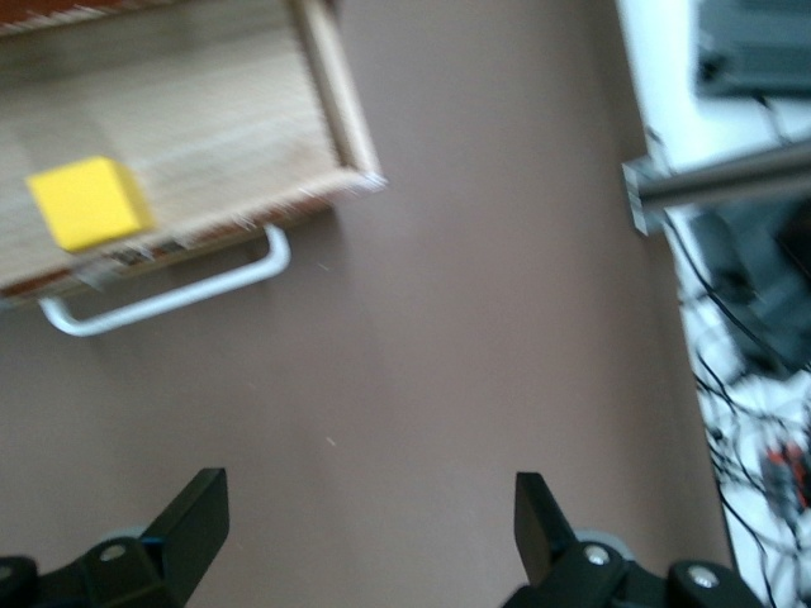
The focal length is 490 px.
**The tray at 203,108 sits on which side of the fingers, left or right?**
left

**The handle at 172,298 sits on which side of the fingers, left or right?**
left

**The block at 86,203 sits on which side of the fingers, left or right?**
left

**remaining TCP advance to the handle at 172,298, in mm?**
232 mm

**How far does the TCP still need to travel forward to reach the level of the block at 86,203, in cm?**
16.2 cm

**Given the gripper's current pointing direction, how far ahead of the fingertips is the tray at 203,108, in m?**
0.228 m

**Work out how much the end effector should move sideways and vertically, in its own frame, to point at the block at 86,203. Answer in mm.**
193 mm to the left, then 108 mm up

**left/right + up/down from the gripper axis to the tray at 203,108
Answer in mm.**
142 mm to the left, then 184 mm up

